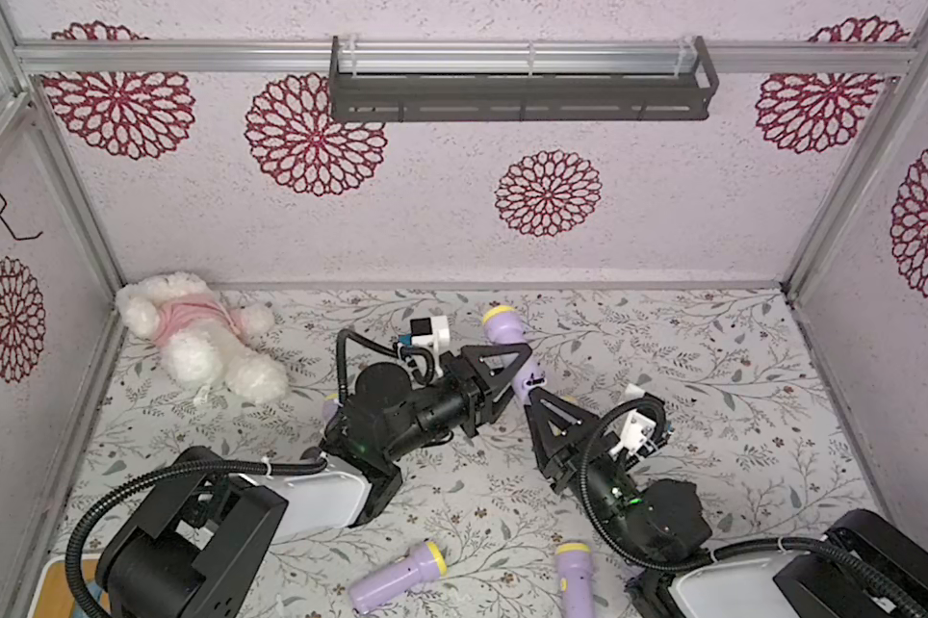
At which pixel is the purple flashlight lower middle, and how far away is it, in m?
(574, 560), 0.889 m
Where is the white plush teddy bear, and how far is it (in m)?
(203, 341), 0.932 m
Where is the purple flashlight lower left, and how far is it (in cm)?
(426, 560), 88.6 cm
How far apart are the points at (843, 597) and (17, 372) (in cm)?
99.5
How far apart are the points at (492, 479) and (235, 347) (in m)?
0.425
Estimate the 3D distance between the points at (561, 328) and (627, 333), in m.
0.106
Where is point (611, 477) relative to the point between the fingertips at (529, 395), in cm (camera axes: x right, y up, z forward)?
7.6, -8.2, -6.0
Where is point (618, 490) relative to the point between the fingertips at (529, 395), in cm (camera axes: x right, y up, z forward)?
8.1, -9.4, -6.5
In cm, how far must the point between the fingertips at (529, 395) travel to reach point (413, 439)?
14.1
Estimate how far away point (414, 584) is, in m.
0.893
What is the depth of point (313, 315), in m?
1.199
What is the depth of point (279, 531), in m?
0.533
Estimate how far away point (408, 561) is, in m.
0.893
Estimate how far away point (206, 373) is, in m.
0.933
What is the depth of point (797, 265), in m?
1.231
